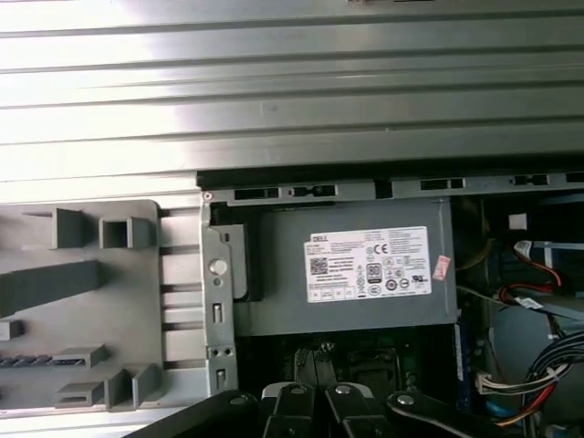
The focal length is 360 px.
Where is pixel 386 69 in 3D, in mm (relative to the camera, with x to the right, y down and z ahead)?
(103, -166, 388)

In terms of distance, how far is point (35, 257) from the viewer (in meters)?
0.37

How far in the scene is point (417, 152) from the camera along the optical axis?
0.39m

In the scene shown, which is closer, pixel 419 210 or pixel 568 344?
pixel 419 210

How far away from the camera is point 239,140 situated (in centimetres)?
38.2

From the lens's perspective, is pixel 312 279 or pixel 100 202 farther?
pixel 100 202

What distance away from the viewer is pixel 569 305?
0.28 metres

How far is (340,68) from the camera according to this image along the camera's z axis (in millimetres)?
386

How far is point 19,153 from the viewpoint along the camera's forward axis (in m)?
0.38

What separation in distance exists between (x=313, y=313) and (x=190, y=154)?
0.23 m

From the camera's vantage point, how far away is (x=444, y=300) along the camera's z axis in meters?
0.23

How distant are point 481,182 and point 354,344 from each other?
8.39 inches

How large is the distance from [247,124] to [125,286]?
21.0cm

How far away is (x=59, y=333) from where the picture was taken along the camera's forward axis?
1.200 ft

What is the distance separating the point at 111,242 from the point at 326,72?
27.9 centimetres

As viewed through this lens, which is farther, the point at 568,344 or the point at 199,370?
the point at 199,370

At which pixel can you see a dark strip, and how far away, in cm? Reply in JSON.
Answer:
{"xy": [40, 360], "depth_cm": 35.3}

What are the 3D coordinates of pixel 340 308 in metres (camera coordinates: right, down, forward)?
(0.031, 0.053, 0.224)
